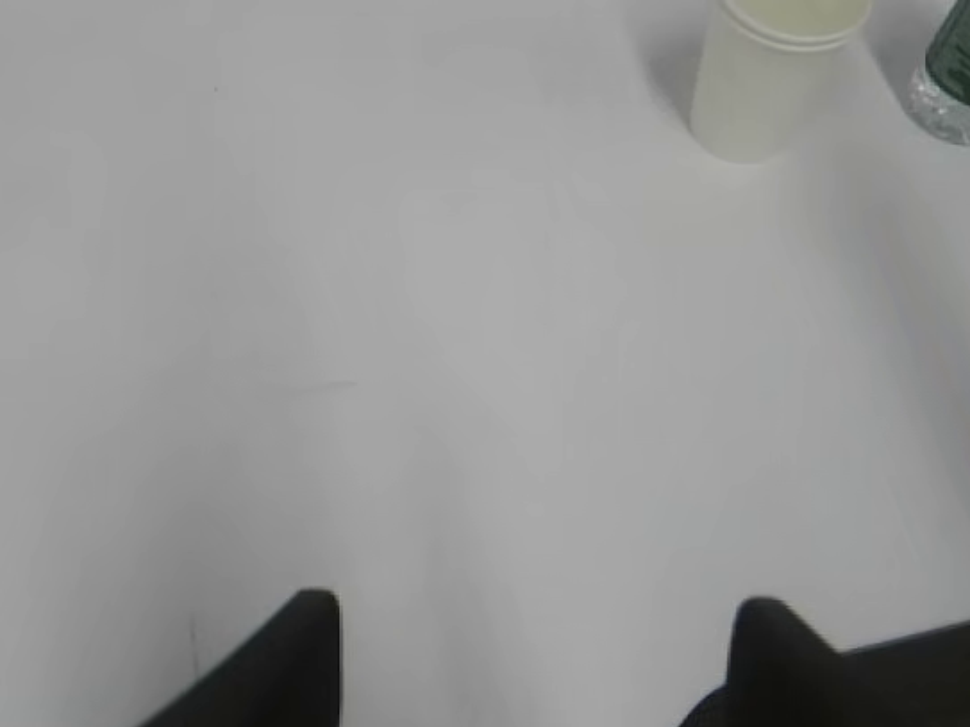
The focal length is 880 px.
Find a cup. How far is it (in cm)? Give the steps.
Position in the image: (763, 77)
Edge pixels: (701, 59), (823, 86)
Span in the image = √((823 − 701)² + (86 − 59)²) = 125 px
Real span ≈ 5.7 cm
Distance from the camera = focal length × real span ÷ span in the image = 880 × 5.7 ÷ 125 = 40.1 cm
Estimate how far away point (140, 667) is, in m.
0.306
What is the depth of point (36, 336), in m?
0.365
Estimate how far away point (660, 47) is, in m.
0.483
